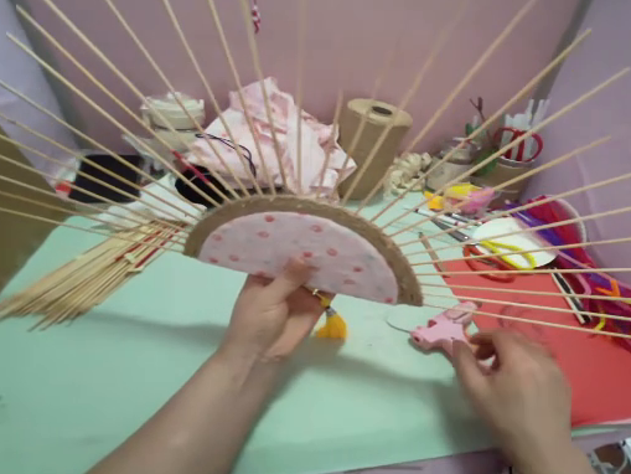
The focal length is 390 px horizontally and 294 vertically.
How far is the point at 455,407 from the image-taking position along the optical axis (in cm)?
34.8

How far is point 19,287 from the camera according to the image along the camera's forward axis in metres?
0.494

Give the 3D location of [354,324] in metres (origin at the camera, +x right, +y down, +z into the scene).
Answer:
(0.047, 0.132, 0.442)

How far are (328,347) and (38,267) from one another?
0.361 m

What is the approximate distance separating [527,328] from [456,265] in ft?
0.489

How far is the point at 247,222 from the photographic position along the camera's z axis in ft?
1.061

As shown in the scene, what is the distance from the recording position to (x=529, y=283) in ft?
1.656

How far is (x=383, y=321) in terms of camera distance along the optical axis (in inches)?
17.42

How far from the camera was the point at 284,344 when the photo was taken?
13.18 inches

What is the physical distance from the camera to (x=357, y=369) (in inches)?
15.60

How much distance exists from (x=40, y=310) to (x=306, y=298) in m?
0.290

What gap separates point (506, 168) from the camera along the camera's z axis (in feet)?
2.091

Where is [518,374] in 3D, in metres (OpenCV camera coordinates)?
(0.155, 0.141, 0.273)

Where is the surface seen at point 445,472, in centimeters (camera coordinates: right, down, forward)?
(10.9, 26.2, 31.1)

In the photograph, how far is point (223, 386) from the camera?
0.305m
